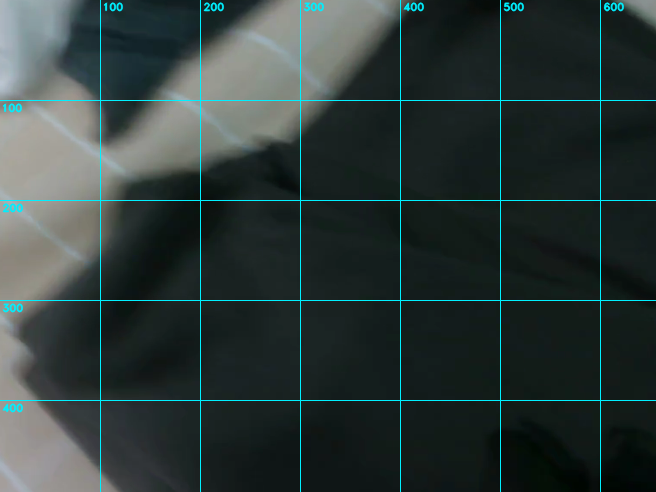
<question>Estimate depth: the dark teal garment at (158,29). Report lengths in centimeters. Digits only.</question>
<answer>32.8</answer>
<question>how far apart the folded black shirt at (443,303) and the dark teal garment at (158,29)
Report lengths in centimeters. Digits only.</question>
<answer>16.7</answer>
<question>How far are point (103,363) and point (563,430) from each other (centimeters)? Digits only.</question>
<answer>16.1</answer>
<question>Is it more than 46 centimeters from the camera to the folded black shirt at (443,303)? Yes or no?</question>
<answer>No</answer>
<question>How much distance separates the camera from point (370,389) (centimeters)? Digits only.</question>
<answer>26.3</answer>
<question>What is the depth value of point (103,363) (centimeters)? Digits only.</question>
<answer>28.2</answer>
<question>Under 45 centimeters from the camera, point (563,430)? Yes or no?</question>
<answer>Yes</answer>
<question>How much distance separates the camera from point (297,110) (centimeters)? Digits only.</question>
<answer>30.9</answer>
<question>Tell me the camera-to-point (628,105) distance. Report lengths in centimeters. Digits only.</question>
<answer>27.8</answer>
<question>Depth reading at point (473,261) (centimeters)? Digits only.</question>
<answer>27.4</answer>
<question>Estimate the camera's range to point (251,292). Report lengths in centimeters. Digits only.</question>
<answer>28.2</answer>
